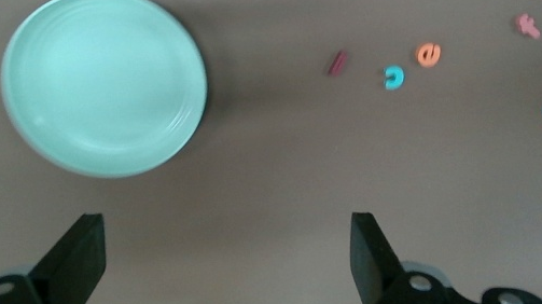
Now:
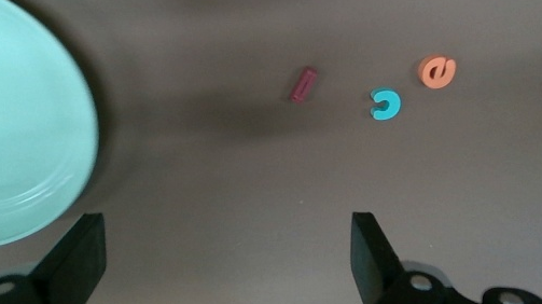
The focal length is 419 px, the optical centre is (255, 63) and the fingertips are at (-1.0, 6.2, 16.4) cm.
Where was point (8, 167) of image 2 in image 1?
[140, 121]
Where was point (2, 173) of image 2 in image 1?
[137, 125]
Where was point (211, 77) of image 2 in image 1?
[277, 58]
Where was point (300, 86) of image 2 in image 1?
[336, 65]
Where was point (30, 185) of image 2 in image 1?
[154, 134]
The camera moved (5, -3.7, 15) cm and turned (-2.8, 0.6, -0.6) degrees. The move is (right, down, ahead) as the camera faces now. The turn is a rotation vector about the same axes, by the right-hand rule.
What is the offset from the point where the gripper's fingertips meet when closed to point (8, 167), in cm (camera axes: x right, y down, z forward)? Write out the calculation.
Match in image 1: (140, 121)
Lens distortion: small
With the camera's turn undone = (140, 121) rotated by (2.8, -0.6, 0.6) degrees = (135, 99)
Parallax in x = 135 - 8 = 127 px
Pixels from centre = 135 - 255 = -120 px
Depth = (focal length × move right - pixels from centre × move ahead) / parallax = (419 × 5 - (-120) × 15) / 127 = (2095 - (-1800)) / 127 = 3895 / 127 = 30.7 cm
Right of the camera ≈ -18.3 cm
Down from the camera ≈ 7.7 cm
From the fingertips = (right, down, depth) - fingertips = (-18.3, 7.7, 30.7) - (-1.0, 6.2, 16.4) = (-17.3, 1.5, 14.3) cm
Is that point where the fingertips would close? no
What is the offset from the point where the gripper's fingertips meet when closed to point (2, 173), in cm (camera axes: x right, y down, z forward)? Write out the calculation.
Match in image 1: (137, 125)
Lens distortion: small
With the camera's turn undone = (137, 125) rotated by (2.8, -0.6, 0.6) degrees = (132, 103)
Parallax in x = 132 - 2 = 130 px
Pixels from centre = 132 - 255 = -123 px
Depth = (focal length × move right - pixels from centre × move ahead) / parallax = (419 × 5 - (-123) × 15) / 130 = (2095 - (-1845)) / 130 = 3940 / 130 = 30.3 cm
Right of the camera ≈ -18.5 cm
Down from the camera ≈ 8.0 cm
From the fingertips = (right, down, depth) - fingertips = (-18.5, 8.0, 30.3) - (-1.0, 6.2, 16.4) = (-17.5, 1.8, 13.9) cm
Is that point where the fingertips would close? no
